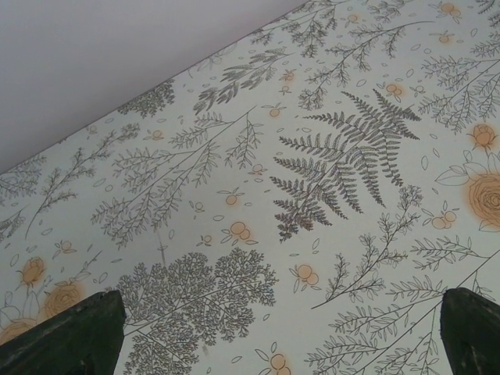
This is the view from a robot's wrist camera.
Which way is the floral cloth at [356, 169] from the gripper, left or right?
right
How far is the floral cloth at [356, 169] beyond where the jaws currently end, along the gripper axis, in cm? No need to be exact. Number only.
18
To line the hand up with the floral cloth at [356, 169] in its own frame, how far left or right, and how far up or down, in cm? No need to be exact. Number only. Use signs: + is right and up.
[6, -3]
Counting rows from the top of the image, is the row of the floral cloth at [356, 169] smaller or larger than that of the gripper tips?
smaller
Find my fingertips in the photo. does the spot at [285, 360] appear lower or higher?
lower
